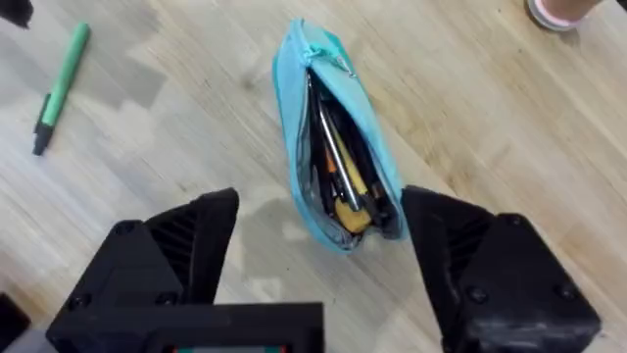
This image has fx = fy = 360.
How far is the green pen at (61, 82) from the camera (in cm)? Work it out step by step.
Physical span ≈ 14.3 cm
Opposite edges: (34, 153), (85, 23)
Apparent span = √((85 - 34)² + (153 - 23)²) = 140 px
Depth = focal length · physical span / apparent span = 360 · 14.3 / 140 = 36.8 cm
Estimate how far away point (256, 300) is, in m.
0.384
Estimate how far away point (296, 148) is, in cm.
31.0
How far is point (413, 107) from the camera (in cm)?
40.8
